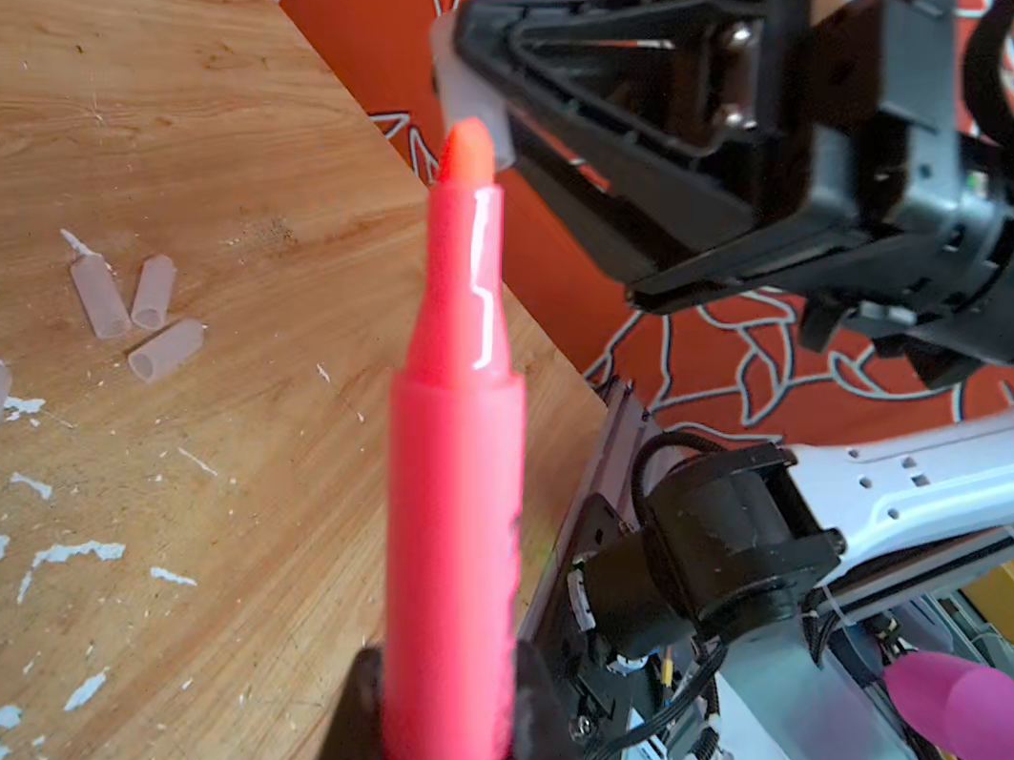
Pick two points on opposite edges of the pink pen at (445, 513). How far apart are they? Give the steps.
True size ≈ 1.4 cm
Edges: (389, 512), (520, 516)
Size in the image = √((520 - 389)² + (516 - 512)²) = 131 px
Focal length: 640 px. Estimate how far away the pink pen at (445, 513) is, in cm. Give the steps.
Depth = focal length · true size / size in the image = 640 · 1.4 / 131 = 6.8 cm
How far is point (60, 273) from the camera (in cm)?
30.0
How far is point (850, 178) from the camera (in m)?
0.152
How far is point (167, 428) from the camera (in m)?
0.291
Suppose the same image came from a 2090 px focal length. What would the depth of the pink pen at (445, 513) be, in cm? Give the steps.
Depth = focal length · true size / size in the image = 2090 · 1.4 / 131 = 22.3 cm
